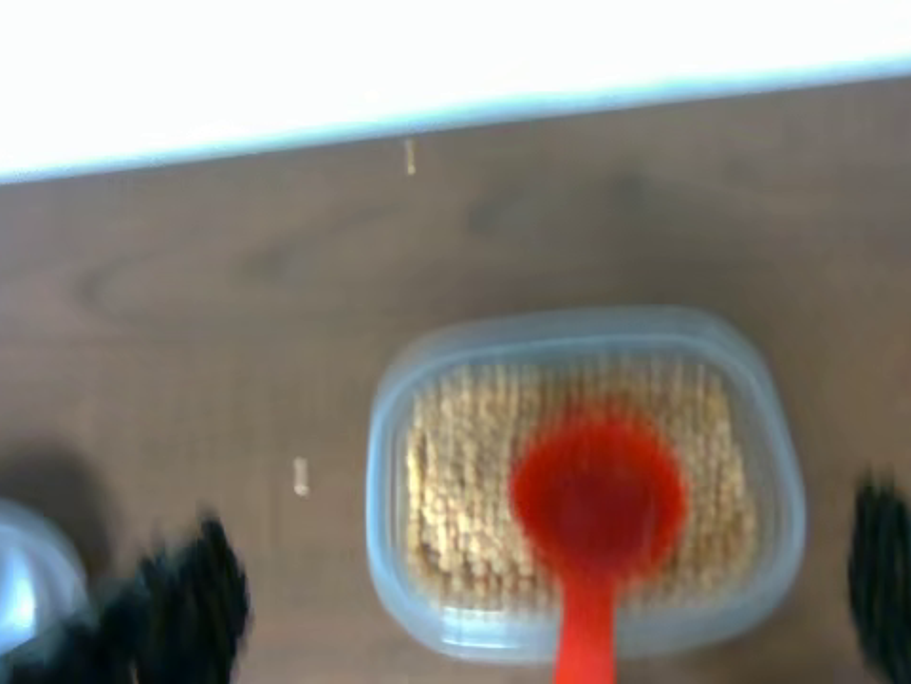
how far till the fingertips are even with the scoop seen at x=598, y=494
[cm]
Around 11.5 cm to go.

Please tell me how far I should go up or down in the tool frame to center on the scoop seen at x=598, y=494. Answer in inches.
Go 3.1 in down.

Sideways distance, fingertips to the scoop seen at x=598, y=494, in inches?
Probably 1.1 in to the right.

